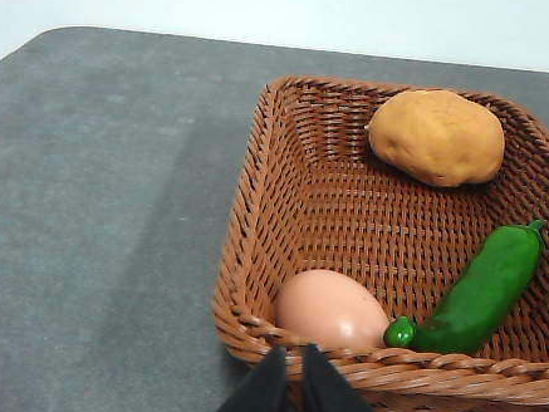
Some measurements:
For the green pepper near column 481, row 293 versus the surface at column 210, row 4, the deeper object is the surface at column 210, row 4.
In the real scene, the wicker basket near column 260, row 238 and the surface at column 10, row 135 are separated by 11 in, point to point.
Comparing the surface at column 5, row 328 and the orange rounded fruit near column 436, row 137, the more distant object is the orange rounded fruit near column 436, row 137.
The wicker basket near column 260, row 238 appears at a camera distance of 11 in.
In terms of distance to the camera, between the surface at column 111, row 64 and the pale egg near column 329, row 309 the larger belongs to the surface at column 111, row 64.
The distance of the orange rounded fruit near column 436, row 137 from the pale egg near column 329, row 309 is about 7 in.
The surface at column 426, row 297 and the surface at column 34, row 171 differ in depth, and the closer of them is the surface at column 426, row 297.
